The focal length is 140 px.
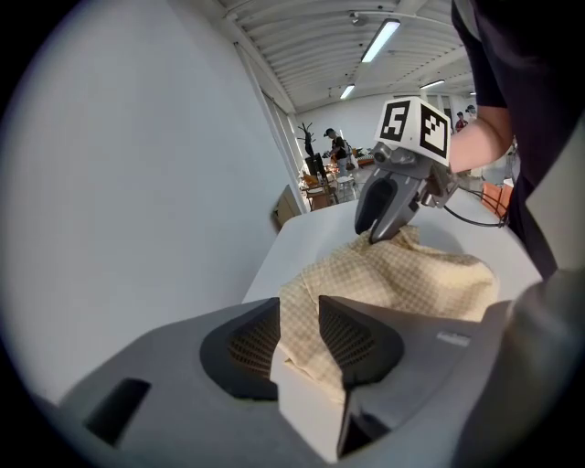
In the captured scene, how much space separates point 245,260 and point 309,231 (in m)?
0.248

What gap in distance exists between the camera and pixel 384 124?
0.470 ft

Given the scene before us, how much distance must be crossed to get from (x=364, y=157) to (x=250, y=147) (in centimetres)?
446.0

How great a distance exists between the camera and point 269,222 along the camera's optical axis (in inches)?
28.46

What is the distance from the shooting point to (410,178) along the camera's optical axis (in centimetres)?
13.6

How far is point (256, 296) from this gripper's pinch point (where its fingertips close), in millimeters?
202

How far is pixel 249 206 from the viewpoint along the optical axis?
0.580 metres

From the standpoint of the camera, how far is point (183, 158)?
294 millimetres

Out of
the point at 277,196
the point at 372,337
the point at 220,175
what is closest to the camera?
the point at 372,337

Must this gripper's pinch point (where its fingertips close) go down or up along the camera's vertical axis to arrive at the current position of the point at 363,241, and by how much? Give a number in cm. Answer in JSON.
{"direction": "up", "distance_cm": 4.1}

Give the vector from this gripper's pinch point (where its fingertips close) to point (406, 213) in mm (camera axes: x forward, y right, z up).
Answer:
(34, 128, 78)

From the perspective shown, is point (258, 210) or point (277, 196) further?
point (277, 196)

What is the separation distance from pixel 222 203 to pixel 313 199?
65.19 inches

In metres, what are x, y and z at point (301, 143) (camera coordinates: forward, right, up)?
(3.565, 0.147, 2.588)

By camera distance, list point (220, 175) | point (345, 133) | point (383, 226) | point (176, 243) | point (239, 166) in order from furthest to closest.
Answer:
point (345, 133) > point (239, 166) > point (220, 175) > point (176, 243) > point (383, 226)

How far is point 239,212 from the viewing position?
50.7cm

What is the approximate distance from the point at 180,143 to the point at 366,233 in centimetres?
51.1

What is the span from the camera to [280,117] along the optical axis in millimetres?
2601

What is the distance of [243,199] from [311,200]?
1.517 meters

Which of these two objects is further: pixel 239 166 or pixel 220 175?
pixel 239 166

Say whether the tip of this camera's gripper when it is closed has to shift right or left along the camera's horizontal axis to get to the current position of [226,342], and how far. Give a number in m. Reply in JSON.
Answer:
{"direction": "left", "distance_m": 0.040}

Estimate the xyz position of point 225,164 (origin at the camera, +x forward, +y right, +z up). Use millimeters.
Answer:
(474, -276, 266)

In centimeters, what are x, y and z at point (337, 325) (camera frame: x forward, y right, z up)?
(8.2, 2.8, -6.3)

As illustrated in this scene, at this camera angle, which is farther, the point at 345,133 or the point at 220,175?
the point at 345,133

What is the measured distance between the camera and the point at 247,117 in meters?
0.747

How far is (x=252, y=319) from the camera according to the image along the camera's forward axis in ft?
0.237

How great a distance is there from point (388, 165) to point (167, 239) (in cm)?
42.3
